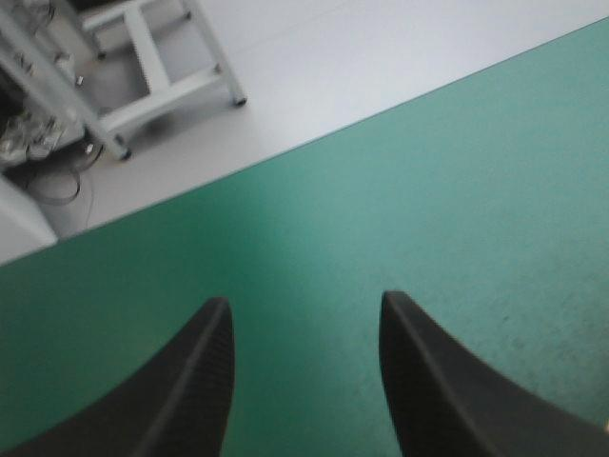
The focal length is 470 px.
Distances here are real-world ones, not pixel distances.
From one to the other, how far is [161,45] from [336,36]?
0.76m

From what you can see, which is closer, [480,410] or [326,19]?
[480,410]

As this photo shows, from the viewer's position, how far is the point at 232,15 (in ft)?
6.68

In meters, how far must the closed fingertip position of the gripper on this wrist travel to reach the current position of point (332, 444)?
0.34

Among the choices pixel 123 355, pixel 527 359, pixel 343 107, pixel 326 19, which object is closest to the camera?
pixel 527 359

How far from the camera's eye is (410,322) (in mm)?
98

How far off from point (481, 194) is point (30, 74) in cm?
142.6

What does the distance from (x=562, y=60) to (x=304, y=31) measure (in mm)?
1364

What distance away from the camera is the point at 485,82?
60.6 cm

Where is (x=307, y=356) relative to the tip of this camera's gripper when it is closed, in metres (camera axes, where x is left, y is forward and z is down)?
(-0.005, 0.340, 0.117)

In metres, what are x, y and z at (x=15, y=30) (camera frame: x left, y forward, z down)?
(0.703, 1.172, -0.429)

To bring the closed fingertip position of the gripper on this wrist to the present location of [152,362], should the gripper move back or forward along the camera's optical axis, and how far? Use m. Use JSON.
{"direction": "back", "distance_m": 0.033}

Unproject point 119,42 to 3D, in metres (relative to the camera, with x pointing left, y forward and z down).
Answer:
(0.806, 2.110, -0.723)

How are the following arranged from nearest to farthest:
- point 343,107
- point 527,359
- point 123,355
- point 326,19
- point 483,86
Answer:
point 527,359 → point 123,355 → point 483,86 → point 343,107 → point 326,19

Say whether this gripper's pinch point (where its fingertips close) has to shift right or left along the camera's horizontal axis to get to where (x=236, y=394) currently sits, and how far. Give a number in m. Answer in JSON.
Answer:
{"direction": "left", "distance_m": 0.064}

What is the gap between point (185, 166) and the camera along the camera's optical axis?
153.9 cm

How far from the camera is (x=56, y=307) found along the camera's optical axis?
0.58 metres

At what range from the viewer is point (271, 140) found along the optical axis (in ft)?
4.95

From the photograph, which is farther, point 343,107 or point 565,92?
point 343,107

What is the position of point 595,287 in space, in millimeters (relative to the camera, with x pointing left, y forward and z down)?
(-262, 423, 73)

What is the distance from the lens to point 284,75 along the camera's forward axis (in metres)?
1.69

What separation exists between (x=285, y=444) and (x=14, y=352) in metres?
0.36

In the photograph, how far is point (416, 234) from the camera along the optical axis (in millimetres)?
506

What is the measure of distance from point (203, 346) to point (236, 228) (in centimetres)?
49.3

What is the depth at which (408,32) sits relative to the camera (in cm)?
166.0

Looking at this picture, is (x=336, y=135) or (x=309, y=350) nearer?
(x=309, y=350)

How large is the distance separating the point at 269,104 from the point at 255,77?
0.573 feet
